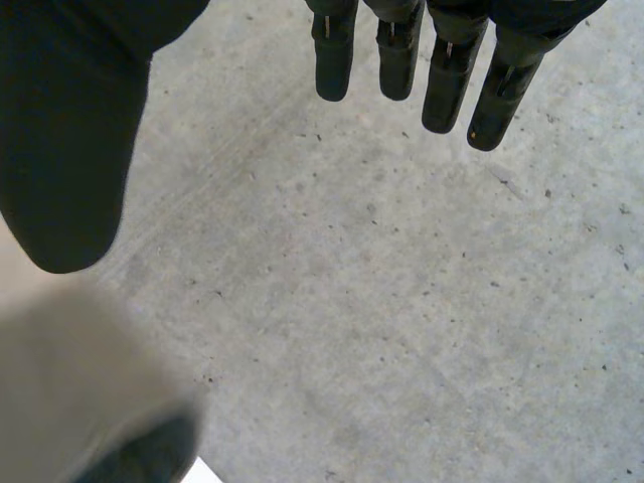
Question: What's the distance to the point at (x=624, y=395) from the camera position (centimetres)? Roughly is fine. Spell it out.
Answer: fifty-two centimetres

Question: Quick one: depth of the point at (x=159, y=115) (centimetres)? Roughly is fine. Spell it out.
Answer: fifty-eight centimetres

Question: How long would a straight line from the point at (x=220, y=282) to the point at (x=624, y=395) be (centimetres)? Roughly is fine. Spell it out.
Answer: fifty-six centimetres

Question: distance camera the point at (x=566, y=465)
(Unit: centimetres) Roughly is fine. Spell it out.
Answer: fifty-one centimetres

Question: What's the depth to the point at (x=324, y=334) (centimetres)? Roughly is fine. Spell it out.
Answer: fifty-four centimetres

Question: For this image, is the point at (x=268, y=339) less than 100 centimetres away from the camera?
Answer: yes

